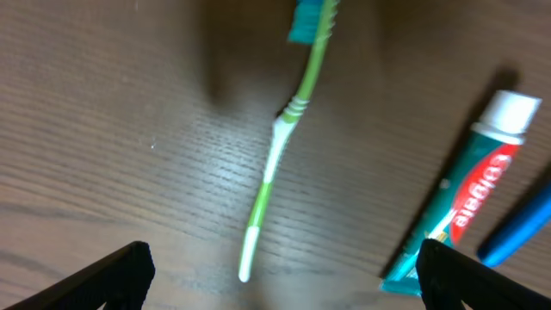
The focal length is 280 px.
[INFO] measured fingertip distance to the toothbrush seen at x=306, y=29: 10 cm
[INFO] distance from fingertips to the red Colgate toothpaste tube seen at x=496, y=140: 13 cm
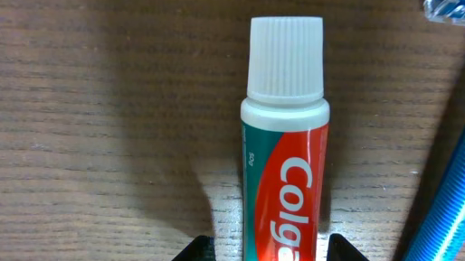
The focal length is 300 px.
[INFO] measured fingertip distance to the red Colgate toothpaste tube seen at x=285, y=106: 5 cm
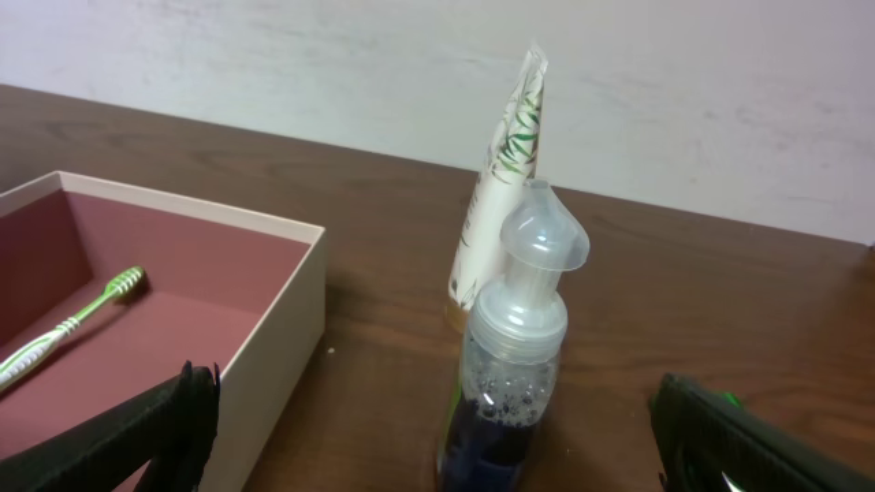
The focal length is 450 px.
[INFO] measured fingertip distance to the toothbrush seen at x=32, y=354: 29 cm
